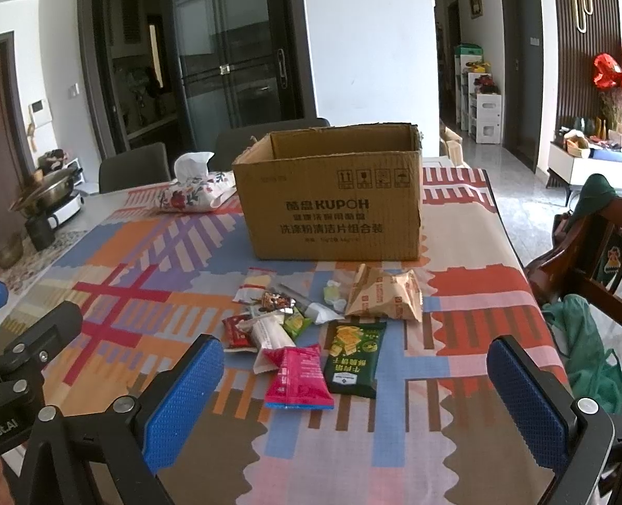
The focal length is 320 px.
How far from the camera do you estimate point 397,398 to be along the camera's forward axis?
9.70 inches

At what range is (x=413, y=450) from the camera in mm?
204

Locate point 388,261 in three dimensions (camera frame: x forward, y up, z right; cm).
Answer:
(41.0, -1.2, 10.1)

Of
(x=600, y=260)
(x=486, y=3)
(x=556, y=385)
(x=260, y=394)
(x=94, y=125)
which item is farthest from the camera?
(x=486, y=3)

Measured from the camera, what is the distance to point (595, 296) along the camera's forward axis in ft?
1.28

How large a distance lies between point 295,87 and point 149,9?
260.3 cm

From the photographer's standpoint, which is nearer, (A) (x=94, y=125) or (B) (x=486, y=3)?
(A) (x=94, y=125)

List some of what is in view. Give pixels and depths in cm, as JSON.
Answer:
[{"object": "tan paper packet", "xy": [385, 296], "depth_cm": 31.7}, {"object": "pink packet", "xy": [298, 377], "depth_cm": 25.5}, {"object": "dark green packet", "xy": [355, 356], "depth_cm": 28.2}, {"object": "open brown cardboard box", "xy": [333, 200], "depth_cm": 37.4}, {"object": "floral tissue pouch", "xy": [196, 193], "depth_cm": 63.1}, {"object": "patterned tablecloth", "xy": [144, 289], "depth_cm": 44.9}]

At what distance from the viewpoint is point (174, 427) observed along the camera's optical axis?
7.3 cm

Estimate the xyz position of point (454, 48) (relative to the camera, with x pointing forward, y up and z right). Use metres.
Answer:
(3.244, 2.669, 1.779)

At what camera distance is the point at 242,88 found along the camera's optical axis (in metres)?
1.56

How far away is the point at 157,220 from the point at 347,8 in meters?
1.23

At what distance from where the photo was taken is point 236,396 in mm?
277

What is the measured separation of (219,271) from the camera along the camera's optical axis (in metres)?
0.46

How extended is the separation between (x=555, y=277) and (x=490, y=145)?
333.6cm

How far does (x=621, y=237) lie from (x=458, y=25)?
4640mm

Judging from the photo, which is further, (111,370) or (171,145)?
(171,145)

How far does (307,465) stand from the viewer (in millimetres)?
211
